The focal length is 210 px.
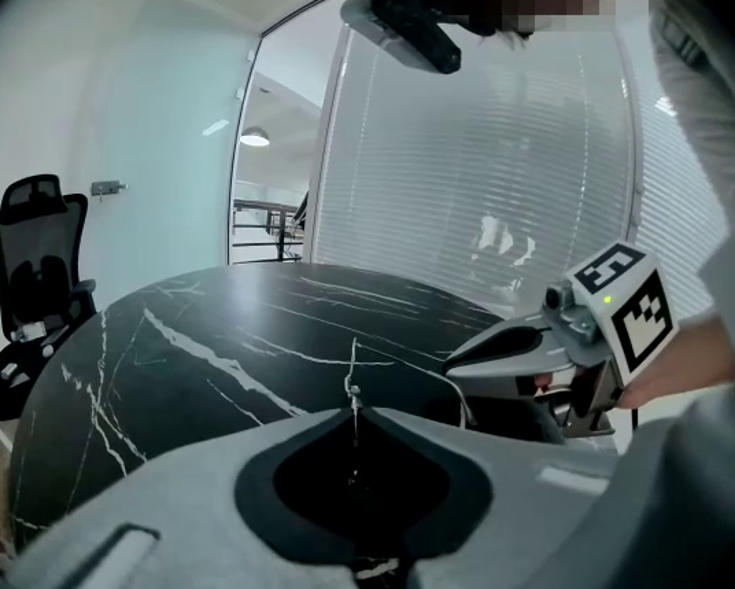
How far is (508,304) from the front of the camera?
1.852 feet

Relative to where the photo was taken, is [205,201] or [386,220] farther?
[205,201]

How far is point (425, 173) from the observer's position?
627mm

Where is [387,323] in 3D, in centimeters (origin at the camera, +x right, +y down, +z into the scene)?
(3.3, 4.7, 33.5)

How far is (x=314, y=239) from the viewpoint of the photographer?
0.884 m

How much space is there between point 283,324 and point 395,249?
1.760 feet

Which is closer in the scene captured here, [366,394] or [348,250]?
[366,394]

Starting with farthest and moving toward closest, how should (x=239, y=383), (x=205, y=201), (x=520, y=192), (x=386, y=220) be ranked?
(x=205, y=201), (x=386, y=220), (x=520, y=192), (x=239, y=383)

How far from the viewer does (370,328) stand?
305 mm

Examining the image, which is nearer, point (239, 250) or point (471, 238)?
point (471, 238)

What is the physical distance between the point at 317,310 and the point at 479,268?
0.513 metres

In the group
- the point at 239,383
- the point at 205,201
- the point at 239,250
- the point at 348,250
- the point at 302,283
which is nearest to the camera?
the point at 239,383

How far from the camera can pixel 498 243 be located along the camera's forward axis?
55.9cm

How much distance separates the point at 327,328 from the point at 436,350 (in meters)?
0.158

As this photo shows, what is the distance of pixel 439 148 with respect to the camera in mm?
591

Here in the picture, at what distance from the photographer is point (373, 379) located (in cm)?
20.2

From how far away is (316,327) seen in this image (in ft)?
0.921

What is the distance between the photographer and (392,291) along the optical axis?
1.663 feet

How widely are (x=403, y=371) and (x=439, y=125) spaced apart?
76.4 centimetres

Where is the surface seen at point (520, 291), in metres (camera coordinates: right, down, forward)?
(0.456, -0.014, 0.543)

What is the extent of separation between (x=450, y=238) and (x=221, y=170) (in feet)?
5.048

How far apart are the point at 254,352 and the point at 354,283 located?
1.097ft

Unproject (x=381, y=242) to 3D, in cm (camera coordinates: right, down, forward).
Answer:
(5.2, -18.9, 74.1)
